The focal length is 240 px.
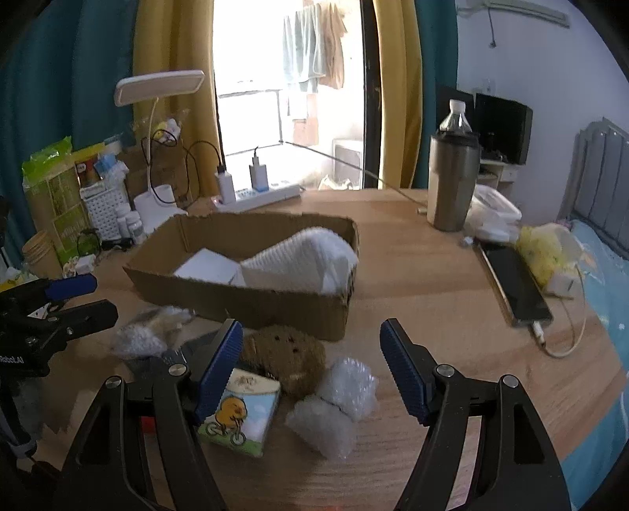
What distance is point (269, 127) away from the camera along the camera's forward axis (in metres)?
1.75

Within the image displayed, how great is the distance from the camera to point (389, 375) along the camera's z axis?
0.18 m

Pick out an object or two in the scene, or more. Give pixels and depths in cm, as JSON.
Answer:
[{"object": "towel", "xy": [311, 252], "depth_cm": 17.6}, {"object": "cardboard box", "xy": [252, 303], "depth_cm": 19.9}, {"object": "plush toy", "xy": [287, 354], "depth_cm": 17.9}]

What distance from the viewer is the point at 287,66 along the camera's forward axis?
1.38 m

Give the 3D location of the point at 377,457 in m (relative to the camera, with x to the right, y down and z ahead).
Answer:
(0.049, 0.146, 0.126)

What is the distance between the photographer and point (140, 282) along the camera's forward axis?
0.760 ft

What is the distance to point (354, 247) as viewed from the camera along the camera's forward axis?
23.9 cm

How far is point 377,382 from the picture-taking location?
6.01 inches

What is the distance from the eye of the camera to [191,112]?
500mm

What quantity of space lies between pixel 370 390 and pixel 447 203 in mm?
322

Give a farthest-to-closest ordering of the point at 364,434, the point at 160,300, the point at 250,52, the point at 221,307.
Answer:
the point at 250,52
the point at 160,300
the point at 221,307
the point at 364,434

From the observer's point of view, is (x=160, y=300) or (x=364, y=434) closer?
(x=364, y=434)

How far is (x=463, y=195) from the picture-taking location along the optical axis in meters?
0.33

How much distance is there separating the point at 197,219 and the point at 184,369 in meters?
0.29

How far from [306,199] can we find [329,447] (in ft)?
1.51

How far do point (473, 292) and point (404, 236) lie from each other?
0.487 ft

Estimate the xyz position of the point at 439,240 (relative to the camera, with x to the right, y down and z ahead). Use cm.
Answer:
(20.7, -2.7, 35.3)

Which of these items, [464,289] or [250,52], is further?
[250,52]
